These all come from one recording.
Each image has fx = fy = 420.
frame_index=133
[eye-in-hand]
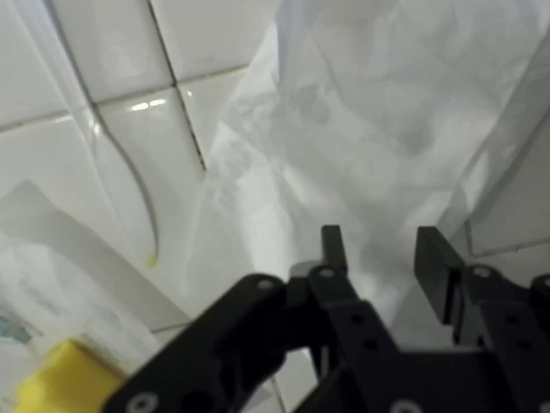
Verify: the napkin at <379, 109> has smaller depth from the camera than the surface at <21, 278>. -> Yep
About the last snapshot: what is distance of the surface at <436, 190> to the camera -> 18.0 centimeters
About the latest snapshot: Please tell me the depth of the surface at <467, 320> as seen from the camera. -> 10.9 centimeters
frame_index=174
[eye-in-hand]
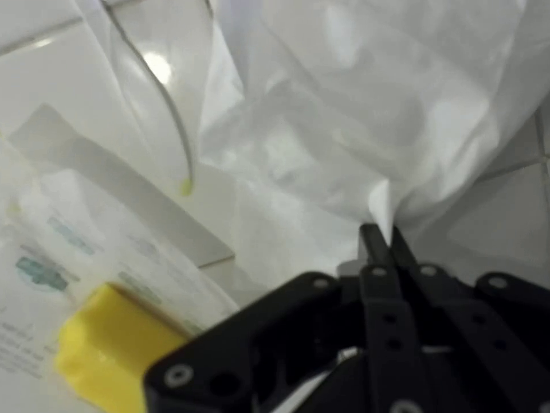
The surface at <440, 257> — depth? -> 19.1 centimeters
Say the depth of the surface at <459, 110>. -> 14.4 centimeters
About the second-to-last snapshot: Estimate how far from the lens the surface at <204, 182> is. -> 19.1 centimeters
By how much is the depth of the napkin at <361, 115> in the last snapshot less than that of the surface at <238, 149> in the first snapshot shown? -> 2.8 centimeters
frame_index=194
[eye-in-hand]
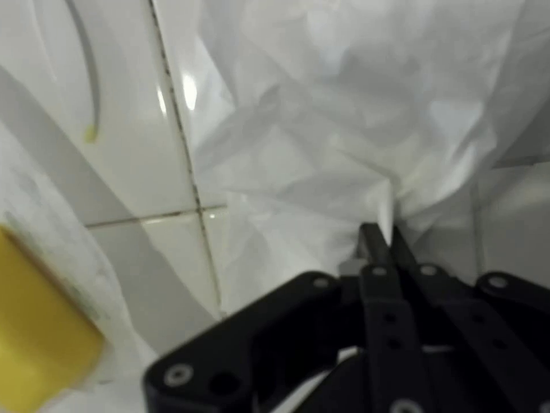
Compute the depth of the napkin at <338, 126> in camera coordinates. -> 15.4 centimeters
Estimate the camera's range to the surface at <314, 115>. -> 15.3 centimeters
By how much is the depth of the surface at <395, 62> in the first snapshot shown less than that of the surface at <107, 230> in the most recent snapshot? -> 2.7 centimeters
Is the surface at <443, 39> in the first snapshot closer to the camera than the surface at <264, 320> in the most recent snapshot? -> Nope
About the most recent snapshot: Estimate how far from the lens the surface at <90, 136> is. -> 17.9 centimeters
